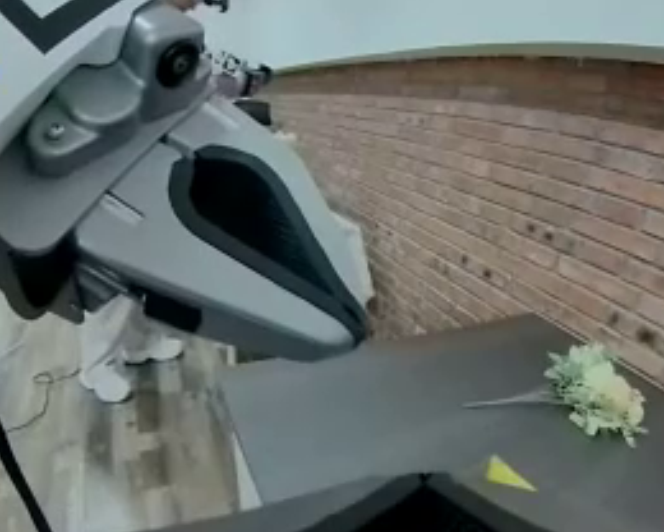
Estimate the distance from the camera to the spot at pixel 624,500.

The estimated depth of the spot at pixel 624,500 from the camera is 364 millimeters.

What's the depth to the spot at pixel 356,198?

The scene depth at the spot at pixel 356,198 is 1795 millimeters.

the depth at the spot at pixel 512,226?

From the lens, the spot at pixel 512,226 is about 993 millimeters away.

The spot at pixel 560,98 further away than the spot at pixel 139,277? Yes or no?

Yes.

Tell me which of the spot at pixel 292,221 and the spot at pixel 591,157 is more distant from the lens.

Out of the spot at pixel 292,221 and the spot at pixel 591,157, the one further from the camera is the spot at pixel 591,157.

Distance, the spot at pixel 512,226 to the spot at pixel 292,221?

A string stretched from the spot at pixel 512,226 to the spot at pixel 292,221 would measure 981 millimeters.

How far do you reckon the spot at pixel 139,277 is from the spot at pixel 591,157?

The direct distance between the spot at pixel 139,277 and the spot at pixel 591,157 works out to 961 millimeters.

